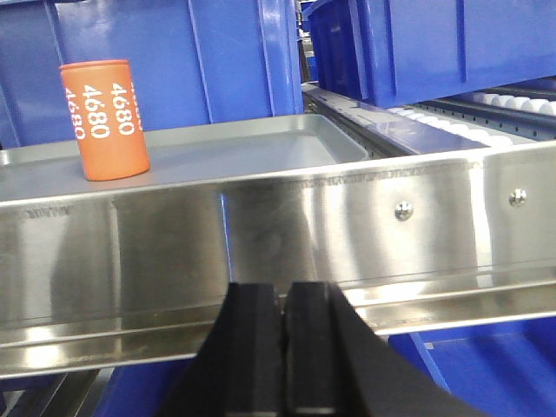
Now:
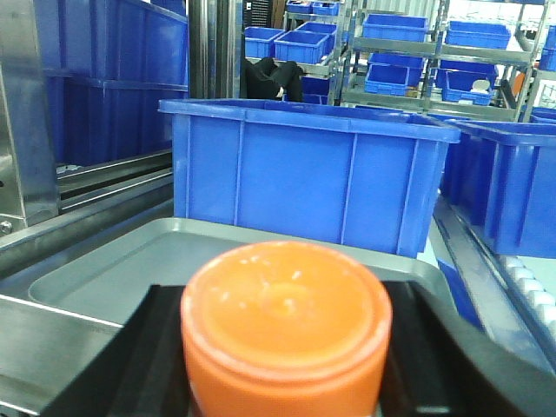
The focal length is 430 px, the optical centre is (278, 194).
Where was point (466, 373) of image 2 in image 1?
on the gripper
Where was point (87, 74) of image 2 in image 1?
out of view
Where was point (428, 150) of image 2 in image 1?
out of view
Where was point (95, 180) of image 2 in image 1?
out of view
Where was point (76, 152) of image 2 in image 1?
out of view
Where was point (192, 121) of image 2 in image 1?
out of view
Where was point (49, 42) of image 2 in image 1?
out of view
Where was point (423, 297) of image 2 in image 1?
on the gripper
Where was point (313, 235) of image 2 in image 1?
[179, 126]
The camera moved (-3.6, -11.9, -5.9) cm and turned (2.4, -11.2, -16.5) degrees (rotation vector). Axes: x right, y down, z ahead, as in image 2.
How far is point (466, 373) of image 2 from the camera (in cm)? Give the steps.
In image 1: it moves with the camera, so can't triangulate
Depth by eye: about 7.6 cm
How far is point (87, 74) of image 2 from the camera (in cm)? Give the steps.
In image 1: out of view, so can't triangulate
Depth by eye: about 81.7 cm
